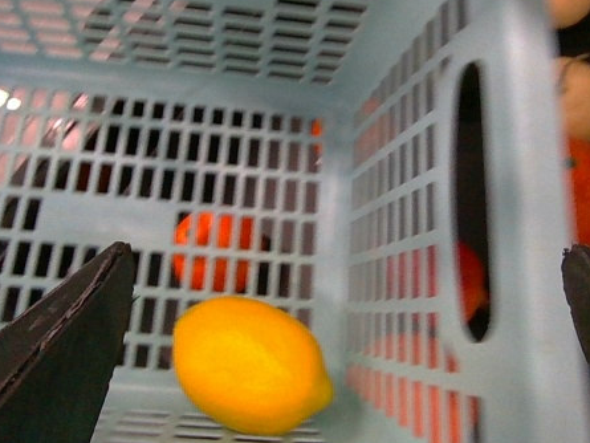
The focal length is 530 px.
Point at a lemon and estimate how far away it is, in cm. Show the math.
Position in the image: (249, 364)
Edge pixels: (182, 387), (317, 342)
Size in the image = √((317 − 182)² + (387 − 342)²) = 142 px
True size ≈ 7.3 cm
Depth = focal length × true size / size in the image = 530 × 7.3 / 142 = 27.2 cm
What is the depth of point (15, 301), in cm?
32.5
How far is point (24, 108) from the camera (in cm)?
34.2
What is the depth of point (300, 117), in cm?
36.5
